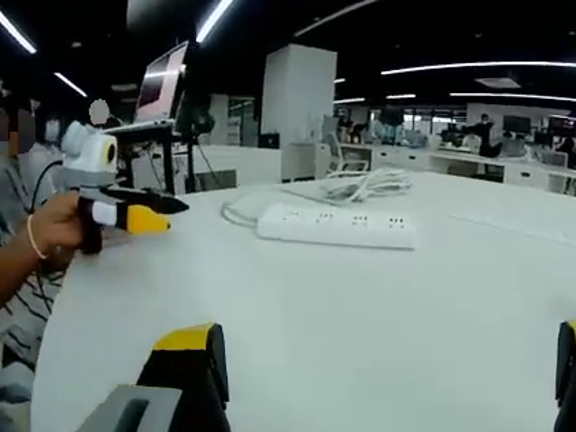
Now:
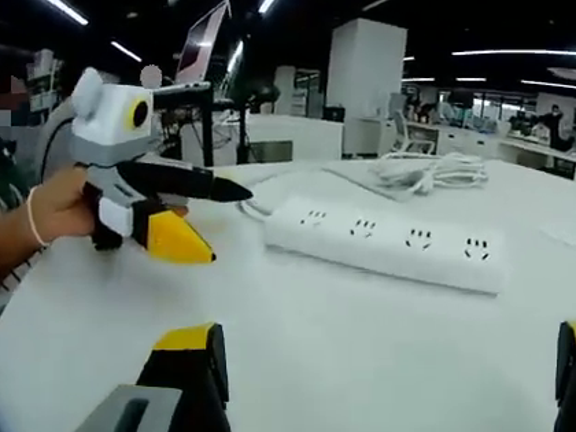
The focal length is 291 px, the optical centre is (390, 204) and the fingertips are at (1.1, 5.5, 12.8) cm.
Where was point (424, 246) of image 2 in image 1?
[363, 224]
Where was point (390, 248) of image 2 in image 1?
[341, 229]
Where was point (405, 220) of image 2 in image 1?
[350, 212]
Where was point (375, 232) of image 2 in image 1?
[332, 219]
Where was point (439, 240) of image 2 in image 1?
[372, 221]
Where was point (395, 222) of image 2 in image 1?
[344, 214]
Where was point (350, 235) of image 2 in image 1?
[316, 223]
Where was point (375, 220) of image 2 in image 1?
[332, 212]
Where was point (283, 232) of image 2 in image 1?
[271, 228]
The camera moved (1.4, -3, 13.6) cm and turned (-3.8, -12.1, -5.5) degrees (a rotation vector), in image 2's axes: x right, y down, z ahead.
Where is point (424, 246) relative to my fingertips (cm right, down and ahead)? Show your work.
Same point in image 1: (363, 224)
Lens distortion: small
With the camera's turn undone = (363, 224) rotated by (3.8, 12.1, 5.5) degrees = (424, 205)
Disparity in y = 205 - 246 = -41 px
Pixels from centre = 205 - 204 = 1 px
Depth = (focal length × move down - pixels from centre × move ahead) / disparity = (291 × (-3) - 1 × 13.6) / (-41) = (-873 - 13.6) / (-41) = -886.6 / (-41) = 21.6 cm
Right of the camera = (x - centre x) × depth / focal length = (424 - 390) × 21.6 / 291 = 2.5 cm
Down from the camera = (y - centre y) × depth / focal length = (246 - 204) × 21.6 / 291 = 3.1 cm
Offset = (right, down, depth) - fingertips = (2.5, 3.1, 21.6) - (1.1, 5.5, 12.8) = (1.4, -2.4, 8.8) cm
Would the fingertips close on that exact spot? no
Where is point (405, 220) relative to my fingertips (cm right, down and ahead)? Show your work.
Same point in image 1: (350, 212)
Lens distortion: small
With the camera's turn undone = (350, 212) rotated by (3.8, 12.1, 5.5) degrees = (412, 192)
Disparity in y = 192 - 220 = -28 px
Pixels from centre = 192 - 204 = -12 px
Depth = (focal length × move down - pixels from centre × move ahead) / disparity = (291 × (-3) - (-12) × 13.6) / (-28) = (-873 - (-163.2)) / (-28) = -709.8 / (-28) = 25.3 cm
Right of the camera = (x - centre x) × depth / focal length = (405 - 390) × 25.3 / 291 = 1.3 cm
Down from the camera = (y - centre y) × depth / focal length = (220 - 204) × 25.3 / 291 = 1.4 cm
Offset = (right, down, depth) - fingertips = (1.3, 1.4, 25.3) - (1.1, 5.5, 12.8) = (0.2, -4.1, 12.5) cm
Would the fingertips close on that exact spot? no
